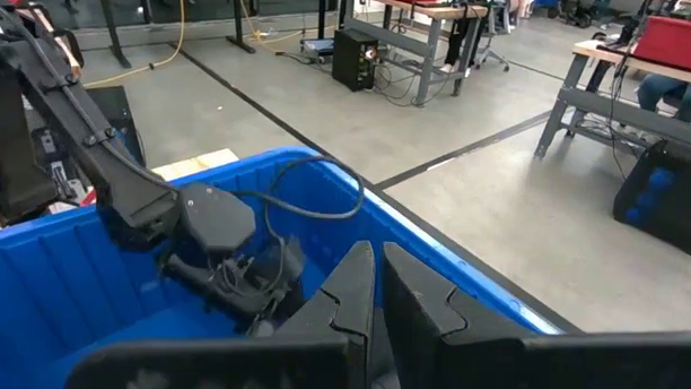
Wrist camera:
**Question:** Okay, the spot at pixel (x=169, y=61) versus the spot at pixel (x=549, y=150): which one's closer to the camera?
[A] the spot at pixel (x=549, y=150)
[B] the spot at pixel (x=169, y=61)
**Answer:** [A]

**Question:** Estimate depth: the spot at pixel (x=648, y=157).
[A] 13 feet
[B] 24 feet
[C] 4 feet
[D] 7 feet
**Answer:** [D]

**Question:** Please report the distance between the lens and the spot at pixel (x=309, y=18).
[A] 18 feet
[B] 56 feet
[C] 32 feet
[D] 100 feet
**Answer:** [A]

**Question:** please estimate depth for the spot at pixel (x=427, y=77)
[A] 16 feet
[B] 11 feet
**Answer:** [B]

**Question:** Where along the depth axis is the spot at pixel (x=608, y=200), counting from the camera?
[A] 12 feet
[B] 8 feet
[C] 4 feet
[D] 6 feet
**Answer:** [B]

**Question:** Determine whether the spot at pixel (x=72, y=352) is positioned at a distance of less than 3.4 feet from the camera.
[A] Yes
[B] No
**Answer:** [A]

